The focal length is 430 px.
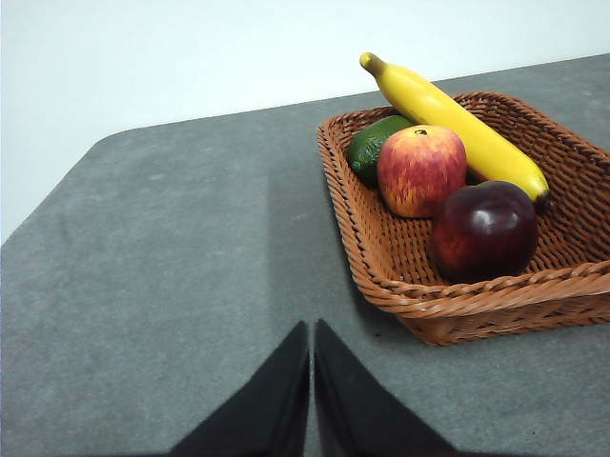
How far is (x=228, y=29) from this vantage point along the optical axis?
0.64 metres

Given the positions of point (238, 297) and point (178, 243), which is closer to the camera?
point (238, 297)

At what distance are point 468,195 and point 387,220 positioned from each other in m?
0.10

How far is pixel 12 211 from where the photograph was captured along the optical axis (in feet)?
2.48

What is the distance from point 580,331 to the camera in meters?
0.26

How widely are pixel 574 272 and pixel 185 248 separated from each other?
0.30 meters

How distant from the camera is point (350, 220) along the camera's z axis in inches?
10.86

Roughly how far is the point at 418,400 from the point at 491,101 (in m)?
0.32

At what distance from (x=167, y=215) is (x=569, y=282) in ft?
1.18

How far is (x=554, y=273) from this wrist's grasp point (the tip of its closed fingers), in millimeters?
144

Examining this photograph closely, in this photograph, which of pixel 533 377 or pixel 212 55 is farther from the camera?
pixel 212 55

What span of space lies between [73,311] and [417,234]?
0.889 feet

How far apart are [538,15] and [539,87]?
0.14 metres

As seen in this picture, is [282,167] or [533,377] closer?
[533,377]

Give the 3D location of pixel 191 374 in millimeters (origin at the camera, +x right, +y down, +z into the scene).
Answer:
(-74, 90, 267)

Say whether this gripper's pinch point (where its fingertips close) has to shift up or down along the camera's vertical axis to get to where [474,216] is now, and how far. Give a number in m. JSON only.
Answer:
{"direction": "up", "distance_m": 0.037}

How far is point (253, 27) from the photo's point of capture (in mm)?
640

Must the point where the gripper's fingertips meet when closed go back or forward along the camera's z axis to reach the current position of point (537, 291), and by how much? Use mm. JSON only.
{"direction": "forward", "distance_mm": 84}

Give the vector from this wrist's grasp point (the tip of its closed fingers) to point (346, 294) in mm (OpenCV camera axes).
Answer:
(23, 17, 185)

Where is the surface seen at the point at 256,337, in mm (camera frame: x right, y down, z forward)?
(-36, 72, 285)

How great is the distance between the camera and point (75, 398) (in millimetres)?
263

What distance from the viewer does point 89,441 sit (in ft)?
0.78

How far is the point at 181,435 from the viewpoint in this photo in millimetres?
233

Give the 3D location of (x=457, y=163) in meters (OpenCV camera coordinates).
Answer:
(0.108, -0.049, 0.324)

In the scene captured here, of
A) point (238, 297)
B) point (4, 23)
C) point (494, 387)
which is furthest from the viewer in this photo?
point (4, 23)

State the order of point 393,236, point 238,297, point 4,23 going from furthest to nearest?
point 4,23, point 393,236, point 238,297

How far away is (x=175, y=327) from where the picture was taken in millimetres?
302
